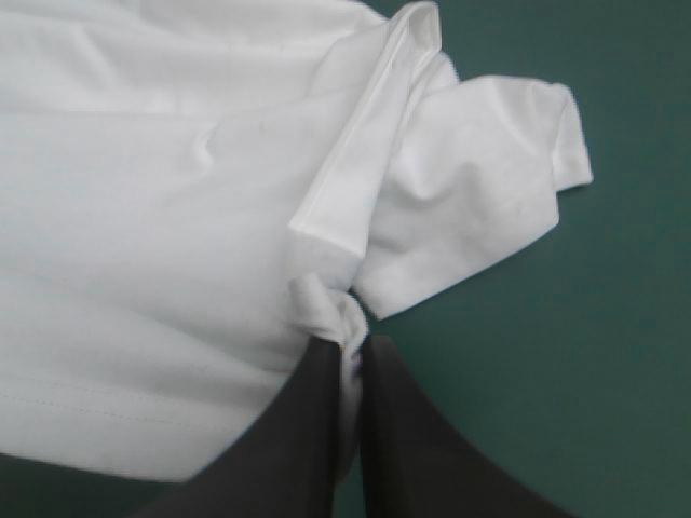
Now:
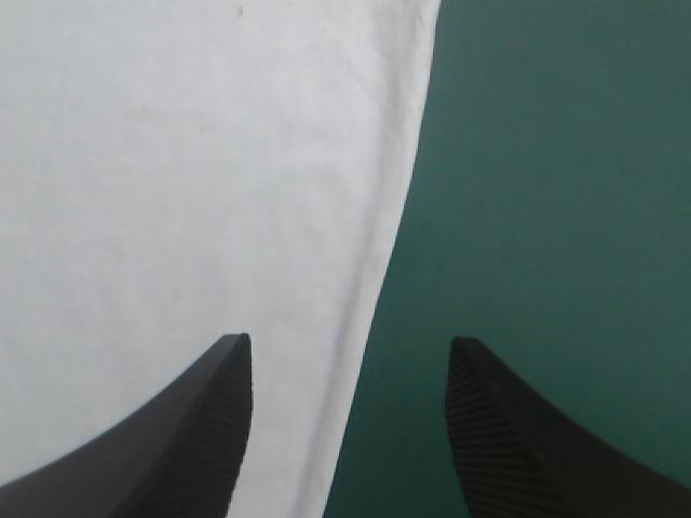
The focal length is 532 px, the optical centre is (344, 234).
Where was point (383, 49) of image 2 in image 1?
out of view
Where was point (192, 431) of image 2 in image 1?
on the gripper
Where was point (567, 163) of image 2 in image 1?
out of view
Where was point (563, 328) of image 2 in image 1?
out of view
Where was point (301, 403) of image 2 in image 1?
out of view
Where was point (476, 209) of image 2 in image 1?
out of view
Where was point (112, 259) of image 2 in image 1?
out of view
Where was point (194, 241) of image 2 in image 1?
out of view
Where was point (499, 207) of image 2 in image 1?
out of view
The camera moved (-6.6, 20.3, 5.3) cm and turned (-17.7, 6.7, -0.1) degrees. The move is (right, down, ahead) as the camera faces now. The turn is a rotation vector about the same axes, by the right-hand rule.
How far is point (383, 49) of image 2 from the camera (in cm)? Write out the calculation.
In image 1: out of view, so can't triangulate
Depth ≈ 22.5 cm
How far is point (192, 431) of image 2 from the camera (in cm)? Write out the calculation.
In image 1: it moves with the camera, so can't triangulate
Depth ≈ 8.1 cm
